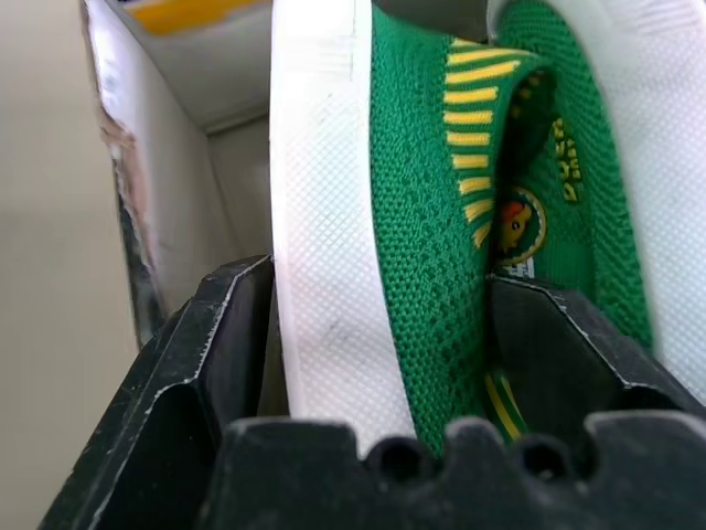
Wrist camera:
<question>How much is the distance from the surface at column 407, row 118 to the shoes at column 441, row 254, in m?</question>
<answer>0.033 metres</answer>
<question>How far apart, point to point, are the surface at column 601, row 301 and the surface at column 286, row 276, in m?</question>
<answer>0.063 metres</answer>
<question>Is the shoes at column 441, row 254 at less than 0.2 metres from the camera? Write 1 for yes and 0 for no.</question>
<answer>1</answer>
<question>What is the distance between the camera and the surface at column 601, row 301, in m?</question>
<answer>0.086 metres</answer>
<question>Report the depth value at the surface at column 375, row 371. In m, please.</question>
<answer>0.080 metres</answer>
